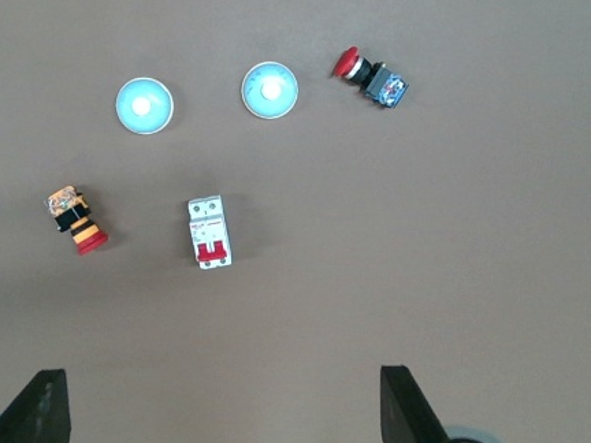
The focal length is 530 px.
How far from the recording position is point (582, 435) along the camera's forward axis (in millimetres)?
753

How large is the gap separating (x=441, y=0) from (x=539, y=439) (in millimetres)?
585

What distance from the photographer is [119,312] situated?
64.0cm

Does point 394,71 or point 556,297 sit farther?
point 556,297

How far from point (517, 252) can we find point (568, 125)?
16.6 cm

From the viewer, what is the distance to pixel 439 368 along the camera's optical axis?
27.82 inches

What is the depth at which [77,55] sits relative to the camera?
0.567 meters

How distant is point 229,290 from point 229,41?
29.5 cm

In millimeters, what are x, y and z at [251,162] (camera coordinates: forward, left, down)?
(618, 53, -70)

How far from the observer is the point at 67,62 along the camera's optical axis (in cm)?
56.8

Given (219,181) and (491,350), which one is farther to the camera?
(491,350)

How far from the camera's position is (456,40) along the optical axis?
613mm

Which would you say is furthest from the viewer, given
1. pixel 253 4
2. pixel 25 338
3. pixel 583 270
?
pixel 583 270

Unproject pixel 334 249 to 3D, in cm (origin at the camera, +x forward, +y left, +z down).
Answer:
(65.4, -4.6, 3.3)

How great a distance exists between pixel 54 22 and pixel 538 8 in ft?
1.818

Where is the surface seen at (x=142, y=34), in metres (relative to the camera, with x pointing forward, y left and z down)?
(0.571, 0.171, -0.210)

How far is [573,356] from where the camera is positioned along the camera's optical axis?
2.377ft

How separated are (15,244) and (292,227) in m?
0.328

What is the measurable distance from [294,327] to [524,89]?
0.399 m

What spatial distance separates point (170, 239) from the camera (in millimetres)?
627

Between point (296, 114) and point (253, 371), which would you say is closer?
point (296, 114)

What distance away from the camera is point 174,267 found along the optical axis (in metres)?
0.635

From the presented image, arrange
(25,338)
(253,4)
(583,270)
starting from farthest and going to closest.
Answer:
(583,270) → (25,338) → (253,4)
